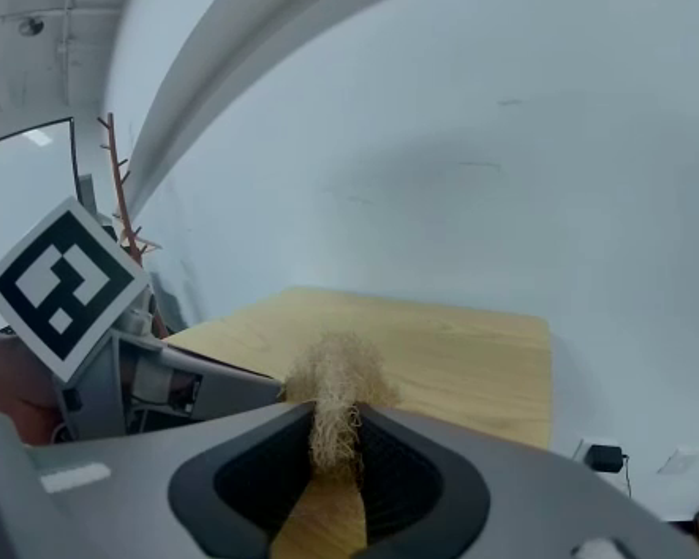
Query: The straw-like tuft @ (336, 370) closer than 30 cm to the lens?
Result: yep
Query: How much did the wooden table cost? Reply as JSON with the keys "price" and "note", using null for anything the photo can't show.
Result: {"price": null, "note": "The photo can't show what the table cost."}
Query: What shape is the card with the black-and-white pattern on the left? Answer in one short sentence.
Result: It is a square, tilted so it looks like a diamond.
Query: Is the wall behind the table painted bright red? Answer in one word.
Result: No
